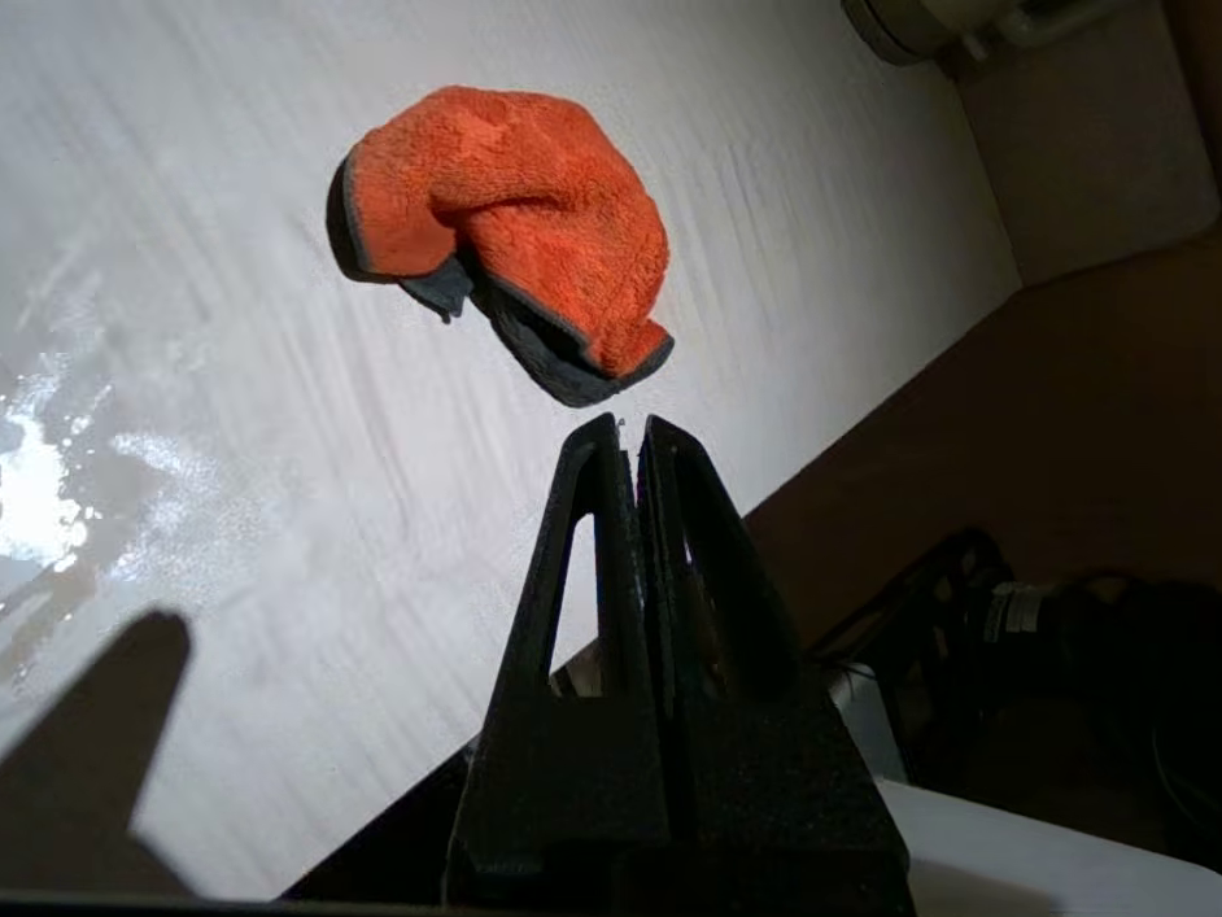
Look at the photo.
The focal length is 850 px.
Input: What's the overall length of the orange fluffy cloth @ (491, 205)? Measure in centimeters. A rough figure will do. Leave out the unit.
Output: 14
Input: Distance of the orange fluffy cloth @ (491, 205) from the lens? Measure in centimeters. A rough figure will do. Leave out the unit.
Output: 36
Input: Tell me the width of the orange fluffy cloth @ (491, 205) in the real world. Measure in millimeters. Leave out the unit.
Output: 98
